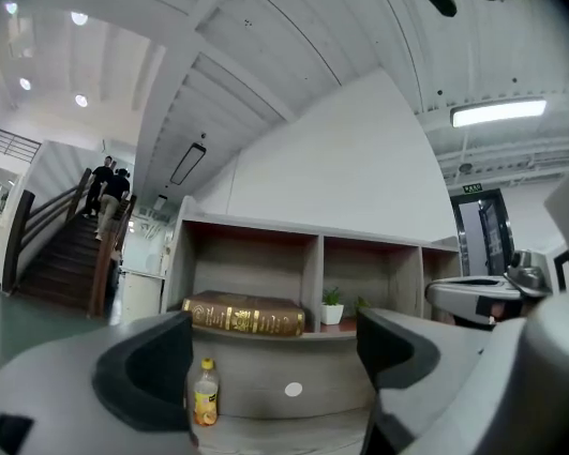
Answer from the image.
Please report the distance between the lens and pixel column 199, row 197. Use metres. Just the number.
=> 2.81
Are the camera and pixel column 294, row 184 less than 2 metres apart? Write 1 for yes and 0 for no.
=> 1
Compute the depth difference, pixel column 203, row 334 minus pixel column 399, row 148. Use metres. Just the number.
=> -0.43
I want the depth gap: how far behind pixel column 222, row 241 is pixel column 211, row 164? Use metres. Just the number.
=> 1.99
